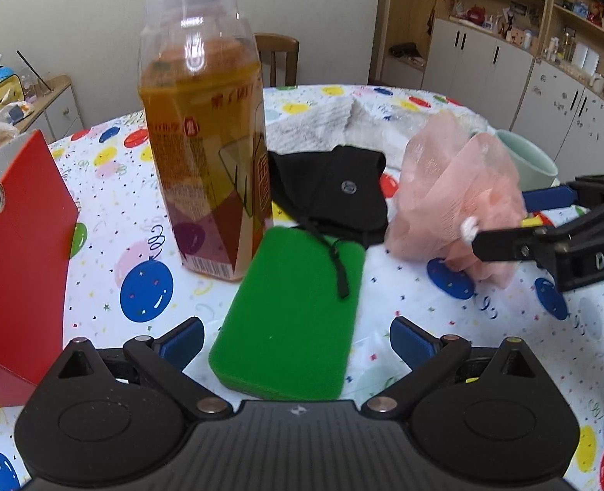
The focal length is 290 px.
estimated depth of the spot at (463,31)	152.7 cm
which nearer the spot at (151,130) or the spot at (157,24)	the spot at (157,24)
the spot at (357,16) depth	94.1 cm
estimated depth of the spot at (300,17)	88.6 cm
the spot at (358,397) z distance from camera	15.1 cm
